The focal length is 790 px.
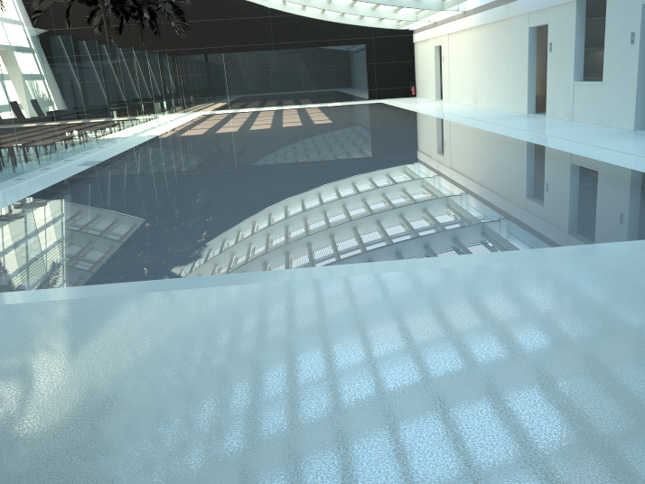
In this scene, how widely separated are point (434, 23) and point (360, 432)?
3563cm

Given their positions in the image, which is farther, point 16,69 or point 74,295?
point 16,69

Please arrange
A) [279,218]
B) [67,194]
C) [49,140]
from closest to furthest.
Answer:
[279,218]
[67,194]
[49,140]

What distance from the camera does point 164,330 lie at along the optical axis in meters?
4.94

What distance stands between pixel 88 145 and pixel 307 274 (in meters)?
16.1

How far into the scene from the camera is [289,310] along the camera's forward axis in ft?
17.0

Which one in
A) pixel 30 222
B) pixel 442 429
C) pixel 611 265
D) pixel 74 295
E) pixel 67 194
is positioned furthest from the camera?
pixel 67 194

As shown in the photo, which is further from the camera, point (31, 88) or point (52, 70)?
point (52, 70)

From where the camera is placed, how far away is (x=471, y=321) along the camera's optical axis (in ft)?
15.2

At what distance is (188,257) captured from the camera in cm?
729

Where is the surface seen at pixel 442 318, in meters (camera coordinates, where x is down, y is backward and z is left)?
(0.46, -4.74, -0.72)

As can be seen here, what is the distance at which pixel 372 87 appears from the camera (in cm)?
4352

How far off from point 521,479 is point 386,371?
129 cm

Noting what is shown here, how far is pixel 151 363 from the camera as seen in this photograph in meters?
4.35

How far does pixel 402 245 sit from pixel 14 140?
10.7 meters

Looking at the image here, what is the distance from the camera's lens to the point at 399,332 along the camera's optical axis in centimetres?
453

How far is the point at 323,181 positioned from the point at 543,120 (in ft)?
34.1

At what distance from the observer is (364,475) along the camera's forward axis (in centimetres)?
286

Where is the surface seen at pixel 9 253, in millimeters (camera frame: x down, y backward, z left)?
(139, -8142, 3093)

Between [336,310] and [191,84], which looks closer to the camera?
[336,310]

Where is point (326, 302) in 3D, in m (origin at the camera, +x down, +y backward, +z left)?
(0.40, -5.30, -0.03)

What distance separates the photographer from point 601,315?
4551 millimetres

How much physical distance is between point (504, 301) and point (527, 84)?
19.4 m
